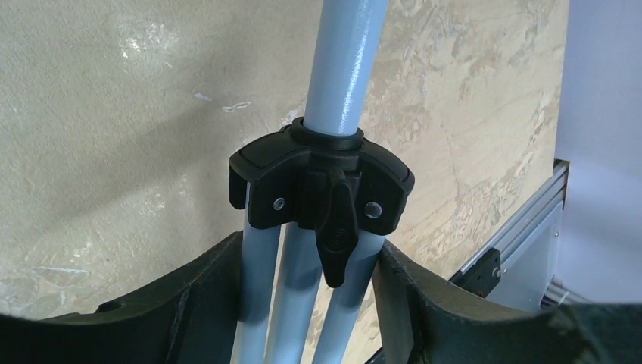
depth gap point <618, 132> vs the black wing knob at <337, 238> (cm): 33.8
larger camera distance point <438, 52> or point <230, 127>: point <438, 52>
point <233, 105> z-depth (cm): 19.0
point <233, 105> distance from the black plastic hub collar at <318, 164> (cm): 11.3
the black plastic hub collar at <318, 164> z-depth (cm): 9.8
point <337, 105> depth (cm): 9.5
Distance (point <438, 52>, the black wing knob at <337, 238>) (cm): 24.1
sensor-to-point <330, 24> distance (cm): 8.7
